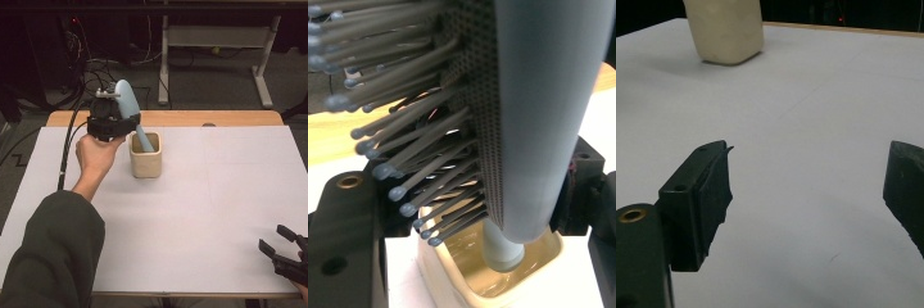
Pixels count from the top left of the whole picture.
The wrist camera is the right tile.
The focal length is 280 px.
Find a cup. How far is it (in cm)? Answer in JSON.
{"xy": [724, 30], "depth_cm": 34.6}
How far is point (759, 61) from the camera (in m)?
0.383
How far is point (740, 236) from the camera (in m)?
0.159
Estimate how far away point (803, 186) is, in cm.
18.7
